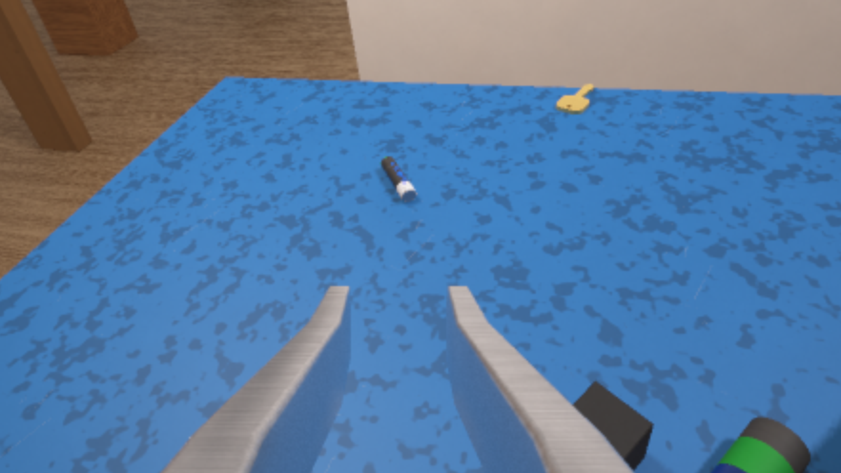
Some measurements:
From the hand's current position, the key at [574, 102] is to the right.
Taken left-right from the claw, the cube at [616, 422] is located 8.2cm to the right.
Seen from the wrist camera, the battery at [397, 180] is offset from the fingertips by 0.1cm to the left.
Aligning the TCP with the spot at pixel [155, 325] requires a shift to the left.
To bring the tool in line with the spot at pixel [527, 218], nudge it right.
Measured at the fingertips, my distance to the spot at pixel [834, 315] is 23.9cm.
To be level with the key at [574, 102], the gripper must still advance 30.3cm.
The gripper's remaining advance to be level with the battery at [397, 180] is 22.8cm.
